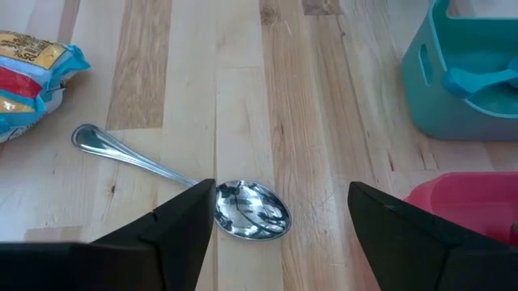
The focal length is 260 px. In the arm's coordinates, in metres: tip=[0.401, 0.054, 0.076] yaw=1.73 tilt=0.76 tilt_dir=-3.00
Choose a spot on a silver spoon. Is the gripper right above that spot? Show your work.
Silver spoon: at (246, 208)
Where the gripper would land: (273, 214)
Offset right in the image ≈ -0.019 m
Offset up in the image ≈ 0.004 m
Image right, in the arm's axes = (cos(yaw), sin(yaw)) = (cos(1.73), sin(1.73)) = (-0.159, 0.987)
Image up, in the arm's axes = (-sin(yaw), cos(yaw)) = (-0.987, -0.159)
Move = offset right × image right + offset up × image up = -0.019 × (-0.159, 0.987) + 0.004 × (-0.987, -0.159) = (-0.001, -0.019) m
Target = tip + move = (0.401, 0.054) + (-0.001, -0.019) = (0.400, 0.035) m
Distance to move = √((-0.001)² + (-0.019)²) = 0.019 m
Lined up (within 0.02 m)? 0.019 < 0.02, so yes
